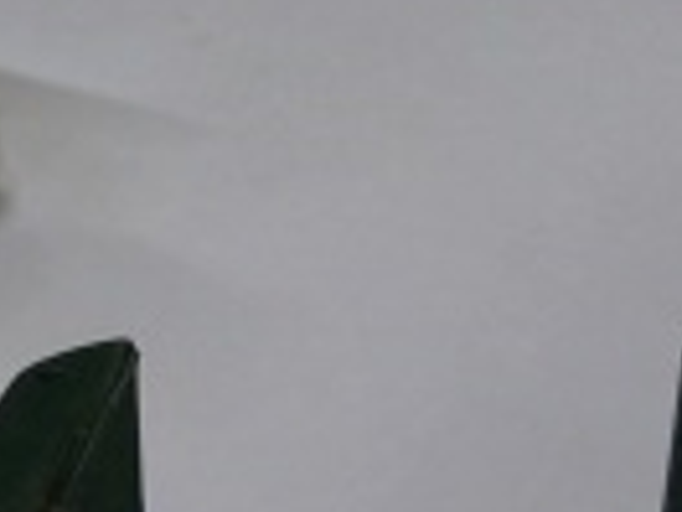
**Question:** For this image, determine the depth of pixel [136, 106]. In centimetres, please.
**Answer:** 34.7 cm

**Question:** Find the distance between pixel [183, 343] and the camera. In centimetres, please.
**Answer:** 25.7 cm

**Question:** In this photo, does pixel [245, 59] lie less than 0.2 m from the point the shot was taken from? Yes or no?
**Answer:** No

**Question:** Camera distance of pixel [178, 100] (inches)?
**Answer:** 13.7 in

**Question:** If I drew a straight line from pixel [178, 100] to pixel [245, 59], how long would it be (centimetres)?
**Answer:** 3.0 cm

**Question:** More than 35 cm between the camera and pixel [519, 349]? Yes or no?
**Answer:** No

